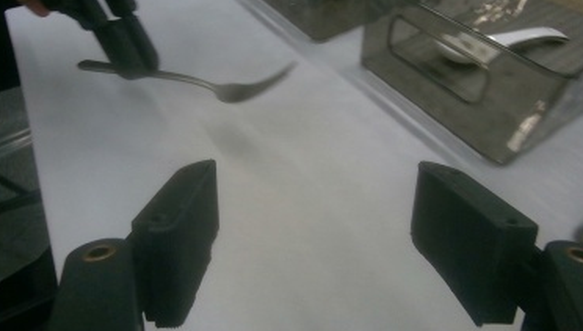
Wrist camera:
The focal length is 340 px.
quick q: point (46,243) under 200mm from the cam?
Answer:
nope
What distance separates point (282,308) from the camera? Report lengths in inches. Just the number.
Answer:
7.2
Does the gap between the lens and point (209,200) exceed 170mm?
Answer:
nope
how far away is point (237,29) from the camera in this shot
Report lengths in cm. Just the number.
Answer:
35.4
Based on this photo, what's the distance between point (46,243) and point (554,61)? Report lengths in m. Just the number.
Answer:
0.451
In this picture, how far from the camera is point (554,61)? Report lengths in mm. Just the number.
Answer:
295
